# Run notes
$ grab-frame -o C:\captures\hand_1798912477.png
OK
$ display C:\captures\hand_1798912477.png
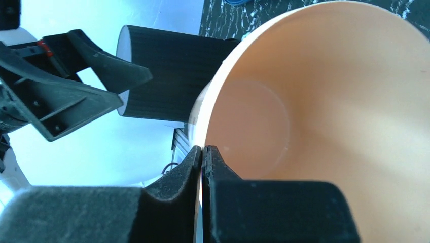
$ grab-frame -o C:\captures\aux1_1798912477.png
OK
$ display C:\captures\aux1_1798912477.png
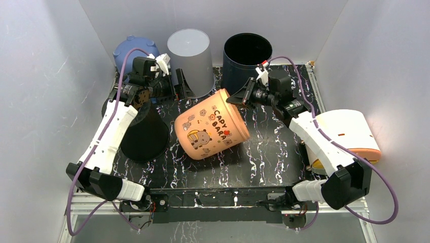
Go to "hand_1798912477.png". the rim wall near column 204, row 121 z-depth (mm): 147
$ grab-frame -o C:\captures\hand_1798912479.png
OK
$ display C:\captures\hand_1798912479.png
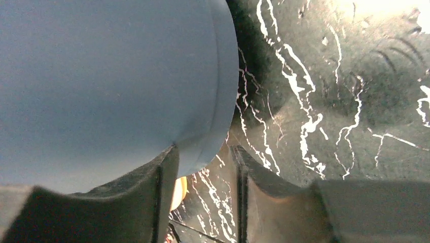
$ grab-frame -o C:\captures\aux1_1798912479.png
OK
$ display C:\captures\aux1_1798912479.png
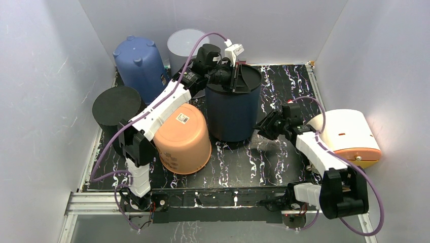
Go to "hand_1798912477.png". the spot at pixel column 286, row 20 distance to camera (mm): 158
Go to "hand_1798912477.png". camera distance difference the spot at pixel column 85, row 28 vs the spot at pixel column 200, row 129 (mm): 468
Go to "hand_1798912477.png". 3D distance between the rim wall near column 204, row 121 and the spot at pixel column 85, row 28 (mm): 650
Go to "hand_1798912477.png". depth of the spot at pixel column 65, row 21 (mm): 589
